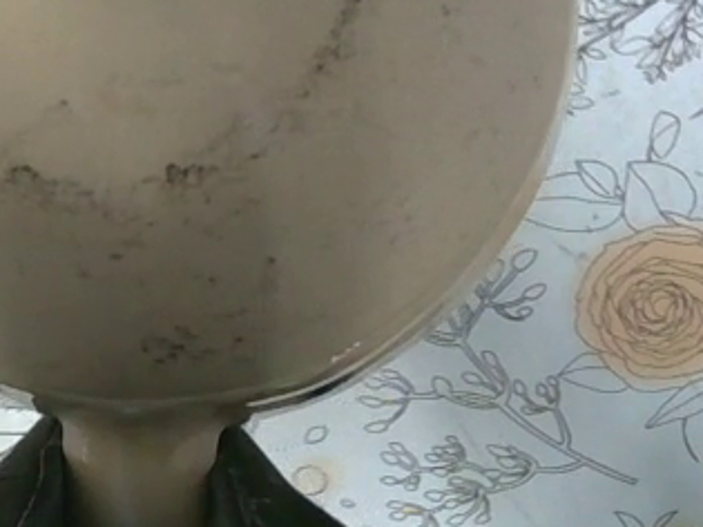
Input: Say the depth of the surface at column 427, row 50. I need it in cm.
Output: 8.8 cm, roughly.
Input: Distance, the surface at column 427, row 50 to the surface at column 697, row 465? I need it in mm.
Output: I'd say 198 mm.
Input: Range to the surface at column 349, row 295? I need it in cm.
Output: The camera is 9.3 cm from the surface at column 349, row 295.
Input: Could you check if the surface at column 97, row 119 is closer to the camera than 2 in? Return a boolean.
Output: false
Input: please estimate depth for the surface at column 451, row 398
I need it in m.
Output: Roughly 0.254 m from the viewpoint.
